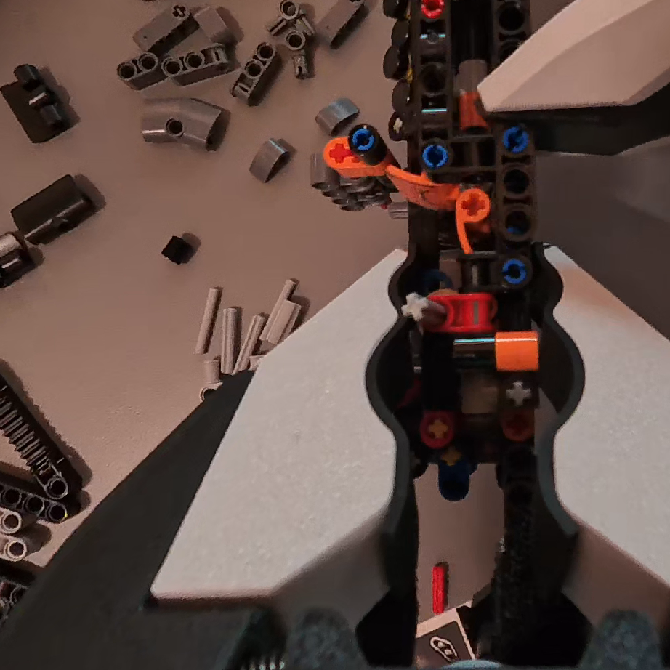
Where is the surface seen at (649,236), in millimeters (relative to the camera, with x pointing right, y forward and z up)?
(122, 201, 38)

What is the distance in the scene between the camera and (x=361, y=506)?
0.242 ft

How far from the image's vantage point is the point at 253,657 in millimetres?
66

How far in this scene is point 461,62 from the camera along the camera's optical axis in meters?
0.118

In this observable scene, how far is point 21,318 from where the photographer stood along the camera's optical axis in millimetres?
244

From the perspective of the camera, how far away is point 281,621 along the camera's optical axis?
0.068 m

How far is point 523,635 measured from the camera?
0.111 m

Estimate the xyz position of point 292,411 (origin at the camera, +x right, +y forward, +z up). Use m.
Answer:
(-0.004, 0.090, -0.011)

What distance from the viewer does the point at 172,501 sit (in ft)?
0.263

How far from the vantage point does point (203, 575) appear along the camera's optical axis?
0.232ft

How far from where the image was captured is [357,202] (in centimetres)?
16.8
